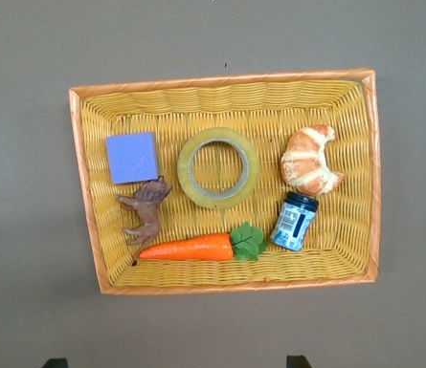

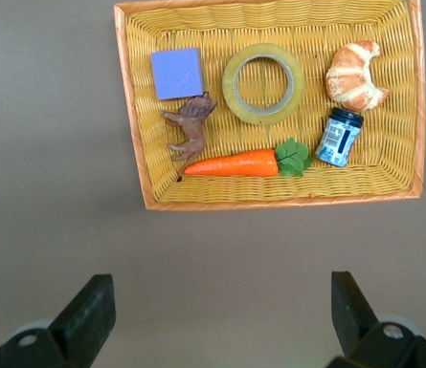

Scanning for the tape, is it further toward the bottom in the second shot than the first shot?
no
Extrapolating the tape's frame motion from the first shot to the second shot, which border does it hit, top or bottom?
top
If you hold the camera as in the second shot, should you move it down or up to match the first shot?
up
